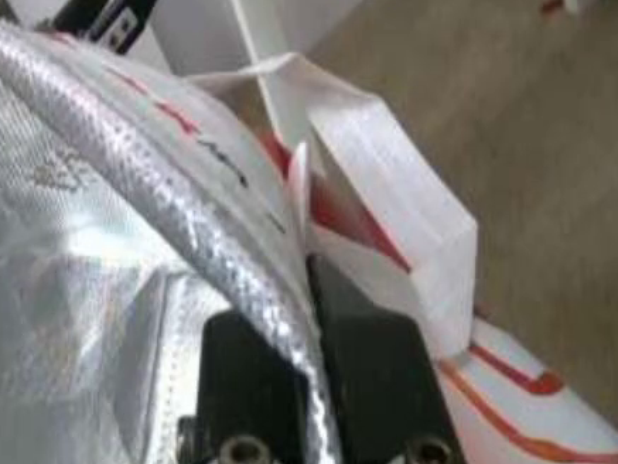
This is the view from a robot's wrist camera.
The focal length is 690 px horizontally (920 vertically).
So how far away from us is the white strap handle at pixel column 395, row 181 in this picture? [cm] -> Around 21 cm
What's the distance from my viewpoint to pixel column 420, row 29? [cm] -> Around 132 cm
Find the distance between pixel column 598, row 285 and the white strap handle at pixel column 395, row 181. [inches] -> Around 28 in
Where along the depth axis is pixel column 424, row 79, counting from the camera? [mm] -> Around 1235 mm
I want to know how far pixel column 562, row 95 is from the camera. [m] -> Around 1.06 m
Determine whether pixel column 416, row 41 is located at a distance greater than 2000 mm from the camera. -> No
